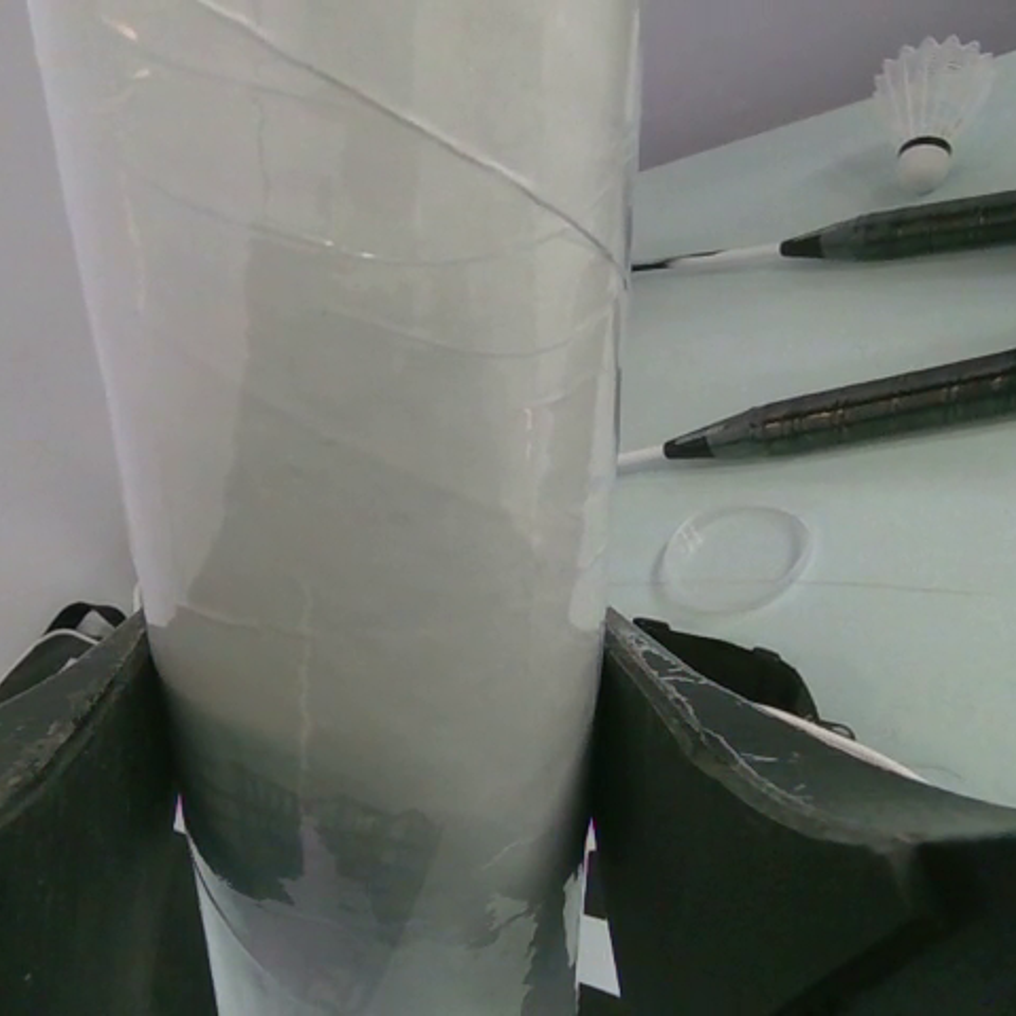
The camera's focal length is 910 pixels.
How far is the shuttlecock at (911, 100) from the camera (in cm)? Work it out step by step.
True span ~ 5.5 cm
Edge pixels: (878, 83), (964, 127)
Apparent span = sqrt((964 - 878)**2 + (127 - 83)**2) = 97 px
Depth = focal length * true span / apparent span = 910 * 5.5 / 97 = 51.6 cm
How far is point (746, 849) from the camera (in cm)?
7.8
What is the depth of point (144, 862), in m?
0.111
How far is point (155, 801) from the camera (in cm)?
11.4
